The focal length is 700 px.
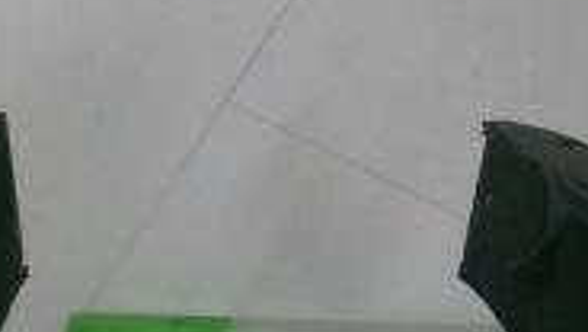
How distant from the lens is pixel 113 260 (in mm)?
174

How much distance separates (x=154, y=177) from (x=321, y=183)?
4.4 cm

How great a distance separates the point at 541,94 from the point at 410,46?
35 mm

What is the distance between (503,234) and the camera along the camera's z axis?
0.343ft

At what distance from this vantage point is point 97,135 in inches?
7.41

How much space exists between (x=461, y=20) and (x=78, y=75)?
0.106 metres

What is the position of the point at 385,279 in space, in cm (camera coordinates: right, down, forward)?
(2.1, 2.7, 16.9)

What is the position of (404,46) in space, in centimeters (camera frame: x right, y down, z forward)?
(2.8, -3.1, 19.3)

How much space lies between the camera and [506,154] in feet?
0.344

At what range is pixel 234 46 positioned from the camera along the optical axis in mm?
196

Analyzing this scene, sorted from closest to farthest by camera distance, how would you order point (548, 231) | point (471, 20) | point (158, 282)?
point (548, 231) < point (158, 282) < point (471, 20)

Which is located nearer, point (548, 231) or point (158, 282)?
point (548, 231)

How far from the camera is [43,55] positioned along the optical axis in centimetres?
19.9

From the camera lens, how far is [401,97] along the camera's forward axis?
187 mm

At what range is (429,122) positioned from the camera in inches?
7.24

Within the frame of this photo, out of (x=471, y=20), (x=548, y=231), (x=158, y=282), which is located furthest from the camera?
(x=471, y=20)

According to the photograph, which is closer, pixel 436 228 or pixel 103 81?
pixel 436 228

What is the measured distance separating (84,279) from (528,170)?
11.6 centimetres

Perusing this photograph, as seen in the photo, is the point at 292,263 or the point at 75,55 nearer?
the point at 292,263

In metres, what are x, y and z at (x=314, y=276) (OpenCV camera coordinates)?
(0.005, 0.027, 0.170)

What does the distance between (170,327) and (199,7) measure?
0.095 metres

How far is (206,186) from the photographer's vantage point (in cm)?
18.1

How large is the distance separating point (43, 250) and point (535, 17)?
14.2cm
